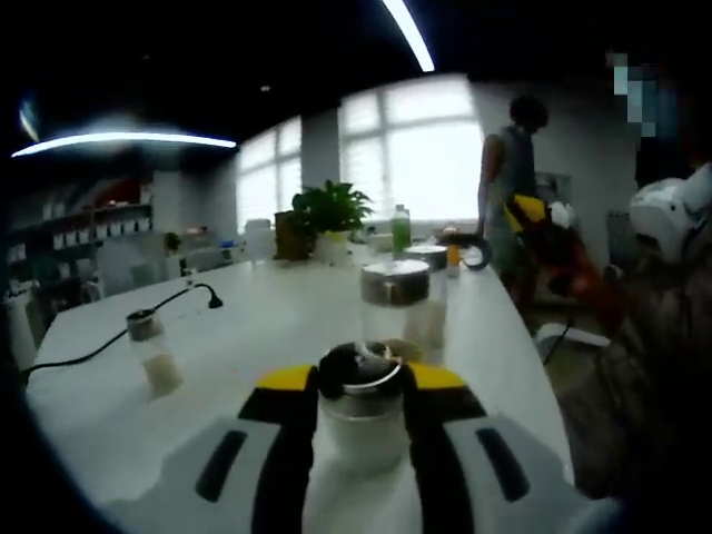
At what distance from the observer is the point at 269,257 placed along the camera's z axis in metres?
1.040

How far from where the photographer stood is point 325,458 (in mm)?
120

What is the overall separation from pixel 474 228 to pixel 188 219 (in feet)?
17.724

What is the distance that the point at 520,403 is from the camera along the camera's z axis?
144 mm

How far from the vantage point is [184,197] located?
3926mm

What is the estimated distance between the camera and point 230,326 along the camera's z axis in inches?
13.78

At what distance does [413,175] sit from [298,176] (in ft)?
5.582

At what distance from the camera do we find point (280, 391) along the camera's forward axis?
8.6 cm

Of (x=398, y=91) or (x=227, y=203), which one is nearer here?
(x=398, y=91)

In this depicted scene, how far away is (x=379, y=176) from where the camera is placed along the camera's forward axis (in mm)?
2598

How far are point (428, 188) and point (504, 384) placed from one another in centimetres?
247.0

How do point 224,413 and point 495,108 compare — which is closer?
point 224,413

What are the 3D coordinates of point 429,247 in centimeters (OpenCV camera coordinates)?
(8.7, -2.1, 28.8)

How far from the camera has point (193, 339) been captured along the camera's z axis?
0.948 ft

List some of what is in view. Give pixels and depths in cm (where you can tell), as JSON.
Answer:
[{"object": "black cable", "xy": [215, 300]}, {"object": "green bottle", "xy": [399, 229], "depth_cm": 71.7}, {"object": "plant", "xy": [327, 211], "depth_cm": 98.1}, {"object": "seasoning bottle", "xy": [358, 432]}, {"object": "white table", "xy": [267, 323], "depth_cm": 37.2}]

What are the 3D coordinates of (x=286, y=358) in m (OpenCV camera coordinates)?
(-0.094, 0.118, 0.261)

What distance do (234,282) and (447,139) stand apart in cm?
245.4

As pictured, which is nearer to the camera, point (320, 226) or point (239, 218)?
point (320, 226)
